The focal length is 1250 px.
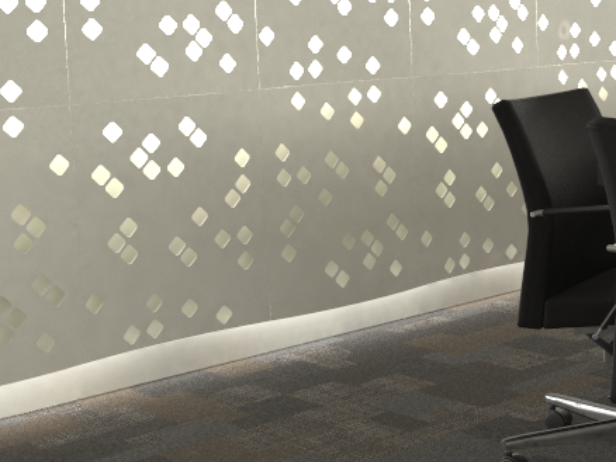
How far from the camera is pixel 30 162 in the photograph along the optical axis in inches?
118

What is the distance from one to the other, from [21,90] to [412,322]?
150 centimetres

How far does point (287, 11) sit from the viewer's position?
11.4 feet

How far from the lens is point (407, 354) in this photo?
3512 mm

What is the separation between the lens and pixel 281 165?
3.50 m

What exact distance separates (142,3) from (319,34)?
619 mm

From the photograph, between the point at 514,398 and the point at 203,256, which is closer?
the point at 514,398

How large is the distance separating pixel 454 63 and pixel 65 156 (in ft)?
4.58

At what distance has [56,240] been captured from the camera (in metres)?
3.06

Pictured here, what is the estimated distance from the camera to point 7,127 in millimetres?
3007

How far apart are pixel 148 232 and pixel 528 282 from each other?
3.80 feet

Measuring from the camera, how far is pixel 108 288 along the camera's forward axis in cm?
318

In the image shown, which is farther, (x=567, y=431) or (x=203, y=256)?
(x=203, y=256)

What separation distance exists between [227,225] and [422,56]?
2.89 feet

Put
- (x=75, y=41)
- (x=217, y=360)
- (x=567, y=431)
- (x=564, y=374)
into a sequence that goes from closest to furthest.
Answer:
(x=567, y=431), (x=75, y=41), (x=564, y=374), (x=217, y=360)

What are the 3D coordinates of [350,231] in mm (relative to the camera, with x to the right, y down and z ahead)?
(125, -1, 3682)

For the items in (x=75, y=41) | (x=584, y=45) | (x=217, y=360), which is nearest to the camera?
(x=75, y=41)

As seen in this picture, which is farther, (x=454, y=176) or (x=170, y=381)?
(x=454, y=176)

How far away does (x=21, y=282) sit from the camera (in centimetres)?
300

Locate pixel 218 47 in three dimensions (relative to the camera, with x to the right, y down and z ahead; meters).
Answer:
(-0.24, -0.49, 3.31)

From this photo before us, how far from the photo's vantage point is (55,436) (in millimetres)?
2927

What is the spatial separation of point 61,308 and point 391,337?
3.51ft

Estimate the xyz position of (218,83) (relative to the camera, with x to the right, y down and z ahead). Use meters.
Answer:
(-0.24, -0.40, 3.31)
